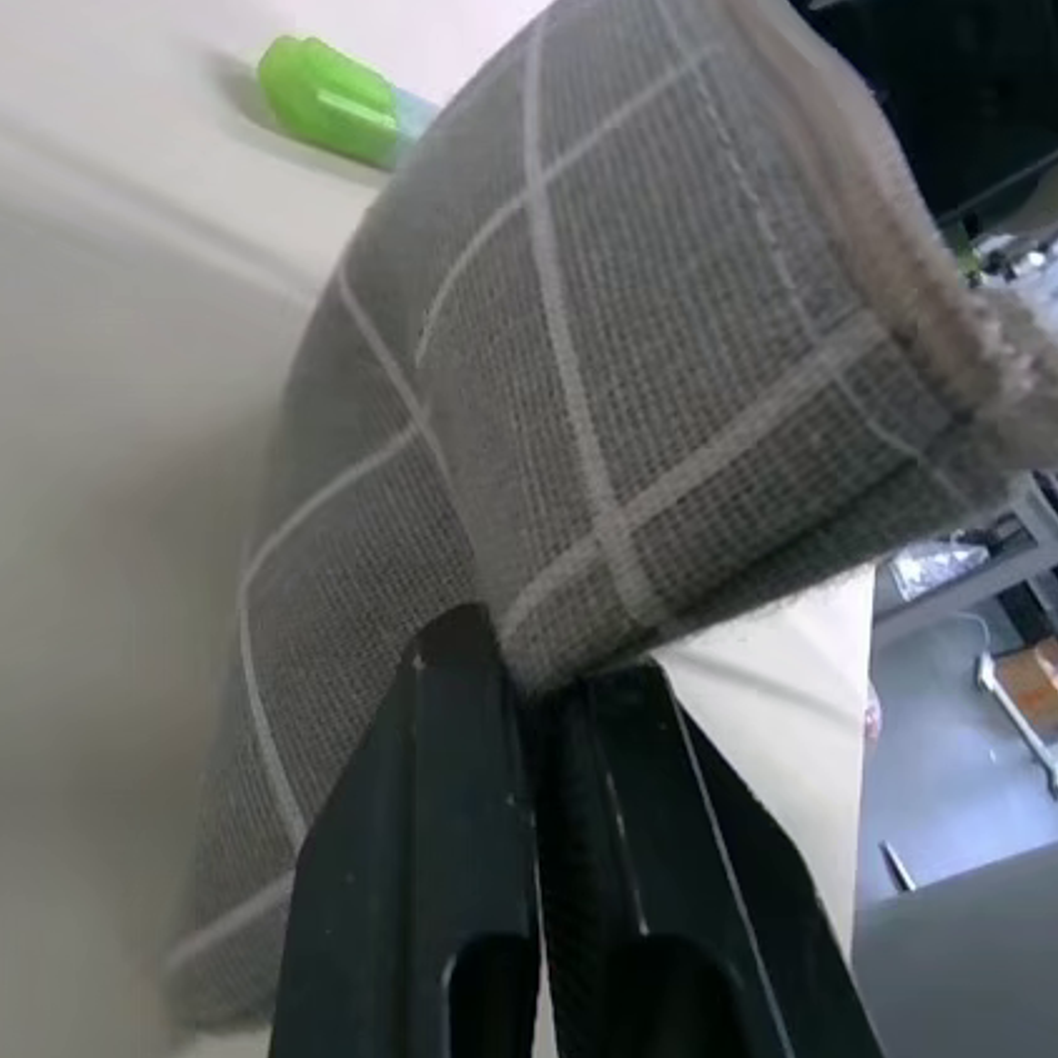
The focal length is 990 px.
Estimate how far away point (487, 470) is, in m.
0.09
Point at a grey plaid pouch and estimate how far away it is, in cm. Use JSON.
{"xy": [638, 394], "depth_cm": 7.5}
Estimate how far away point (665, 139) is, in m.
0.09
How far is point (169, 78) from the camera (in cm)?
26.2
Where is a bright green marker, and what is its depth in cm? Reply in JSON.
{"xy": [329, 99], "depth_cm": 27.7}
